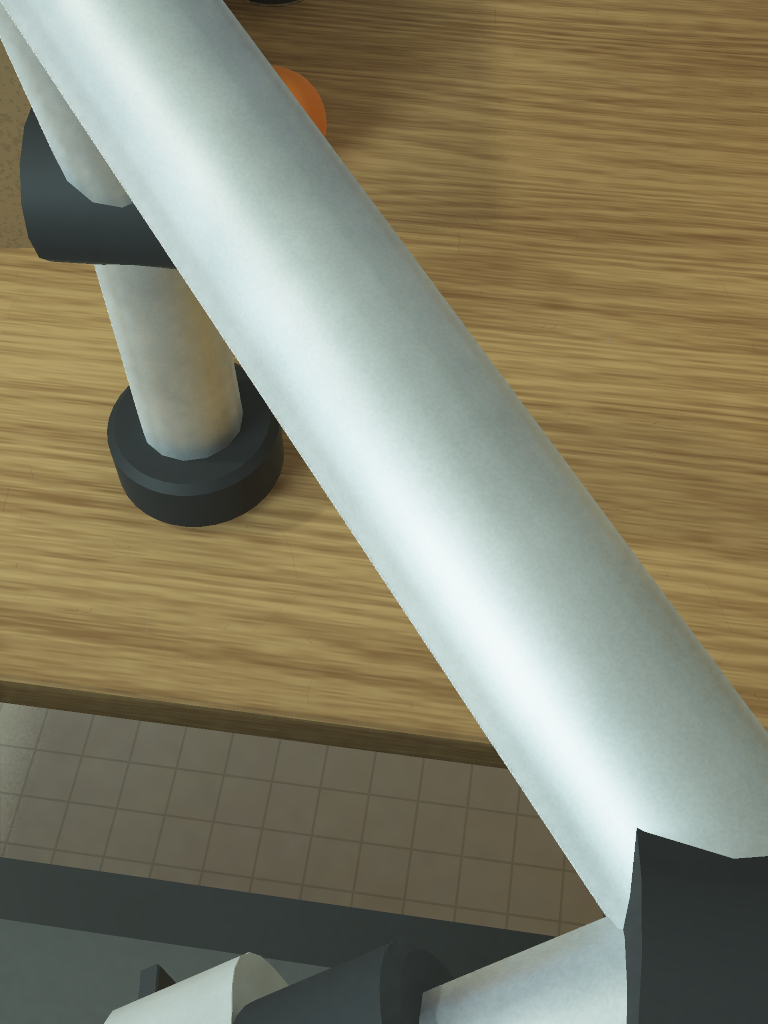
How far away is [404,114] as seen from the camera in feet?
2.580

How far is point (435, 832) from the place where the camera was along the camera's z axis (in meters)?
1.232

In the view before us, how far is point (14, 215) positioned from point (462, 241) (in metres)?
0.246

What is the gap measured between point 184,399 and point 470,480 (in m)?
0.323

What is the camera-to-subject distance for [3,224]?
0.717 meters

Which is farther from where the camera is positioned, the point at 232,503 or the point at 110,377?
the point at 110,377

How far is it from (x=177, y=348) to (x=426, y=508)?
29.6 centimetres

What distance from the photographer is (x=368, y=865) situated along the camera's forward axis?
121.6cm

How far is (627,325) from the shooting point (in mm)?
693

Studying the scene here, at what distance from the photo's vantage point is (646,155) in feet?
2.504

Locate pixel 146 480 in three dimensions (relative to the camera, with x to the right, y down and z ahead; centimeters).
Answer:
(-11.0, -1.5, 60.4)

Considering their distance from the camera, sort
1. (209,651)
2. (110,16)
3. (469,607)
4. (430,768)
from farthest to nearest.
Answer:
(430,768), (209,651), (110,16), (469,607)

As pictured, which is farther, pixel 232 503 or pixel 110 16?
pixel 232 503

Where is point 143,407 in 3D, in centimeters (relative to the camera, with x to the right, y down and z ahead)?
(-10.8, -4.7, 58.5)

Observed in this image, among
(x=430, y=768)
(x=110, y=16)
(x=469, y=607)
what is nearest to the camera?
(x=469, y=607)

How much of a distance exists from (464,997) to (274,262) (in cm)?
16.0

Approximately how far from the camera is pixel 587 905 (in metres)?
1.192

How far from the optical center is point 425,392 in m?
0.276

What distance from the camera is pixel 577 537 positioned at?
0.874 ft

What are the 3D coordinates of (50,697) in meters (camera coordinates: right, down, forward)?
(-0.153, 0.085, 0.598)

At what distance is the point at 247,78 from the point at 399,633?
0.329 m

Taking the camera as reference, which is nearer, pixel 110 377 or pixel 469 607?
pixel 469 607

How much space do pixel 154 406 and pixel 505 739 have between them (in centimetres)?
34.8
